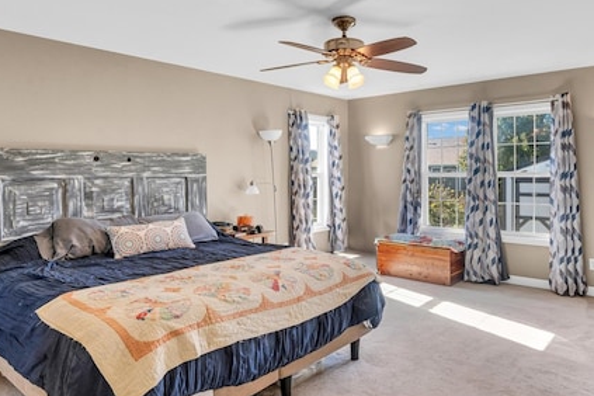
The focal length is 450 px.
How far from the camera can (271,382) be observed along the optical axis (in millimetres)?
2757

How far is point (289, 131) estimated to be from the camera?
19.5 ft

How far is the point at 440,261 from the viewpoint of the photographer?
5389mm

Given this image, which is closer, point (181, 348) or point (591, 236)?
point (181, 348)

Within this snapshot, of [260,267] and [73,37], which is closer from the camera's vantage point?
[260,267]

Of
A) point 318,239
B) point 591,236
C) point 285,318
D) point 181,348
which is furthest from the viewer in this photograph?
point 318,239

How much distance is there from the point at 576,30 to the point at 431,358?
2.82m

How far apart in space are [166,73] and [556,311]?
456 cm

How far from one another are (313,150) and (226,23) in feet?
11.7

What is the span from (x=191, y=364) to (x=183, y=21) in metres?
2.40

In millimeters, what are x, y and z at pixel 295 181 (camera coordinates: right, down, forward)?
(-12, -223, 5979)

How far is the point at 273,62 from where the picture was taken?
4569mm

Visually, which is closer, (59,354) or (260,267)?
(59,354)

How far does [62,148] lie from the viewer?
3972 mm

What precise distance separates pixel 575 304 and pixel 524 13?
3.07m

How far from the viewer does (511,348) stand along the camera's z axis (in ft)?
11.6

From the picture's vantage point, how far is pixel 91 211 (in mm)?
4098

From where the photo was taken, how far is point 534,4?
2914mm

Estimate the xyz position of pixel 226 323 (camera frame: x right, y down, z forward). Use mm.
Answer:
(-358, 643, 2399)

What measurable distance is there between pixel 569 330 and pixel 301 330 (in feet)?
8.46

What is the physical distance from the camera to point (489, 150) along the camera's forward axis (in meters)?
5.36

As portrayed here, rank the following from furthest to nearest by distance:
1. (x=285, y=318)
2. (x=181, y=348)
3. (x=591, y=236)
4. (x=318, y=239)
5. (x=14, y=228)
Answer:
(x=318, y=239) → (x=591, y=236) → (x=14, y=228) → (x=285, y=318) → (x=181, y=348)

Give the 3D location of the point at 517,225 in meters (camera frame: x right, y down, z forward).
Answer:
(2.70, 0.33, 5.44)
